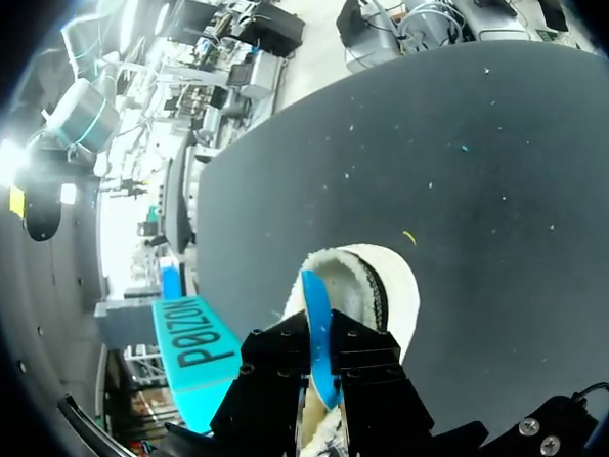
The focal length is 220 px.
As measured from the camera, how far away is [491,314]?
8.4 centimetres

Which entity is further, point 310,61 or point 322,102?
point 310,61

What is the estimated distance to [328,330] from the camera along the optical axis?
0.299 feet

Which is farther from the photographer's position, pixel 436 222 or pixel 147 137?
pixel 147 137

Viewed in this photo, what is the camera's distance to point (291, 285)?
0.228 meters

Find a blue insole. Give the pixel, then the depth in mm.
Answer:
(314, 313), 95 mm

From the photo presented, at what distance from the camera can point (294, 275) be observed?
8.85 inches

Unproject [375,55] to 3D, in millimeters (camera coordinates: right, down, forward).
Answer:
(261, -685, 616)

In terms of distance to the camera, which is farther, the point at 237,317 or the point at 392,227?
the point at 237,317

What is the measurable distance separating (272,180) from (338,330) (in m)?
0.210

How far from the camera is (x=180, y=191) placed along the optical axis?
107.2cm

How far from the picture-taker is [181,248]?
1.108 m

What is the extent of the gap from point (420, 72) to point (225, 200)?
1.213 feet

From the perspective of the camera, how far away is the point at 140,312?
4.198 feet

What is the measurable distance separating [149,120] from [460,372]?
12.546ft

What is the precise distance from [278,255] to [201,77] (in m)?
2.095

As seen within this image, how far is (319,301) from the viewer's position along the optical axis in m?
0.097

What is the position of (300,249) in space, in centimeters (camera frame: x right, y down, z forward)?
(-0.4, 2.1, 21.8)
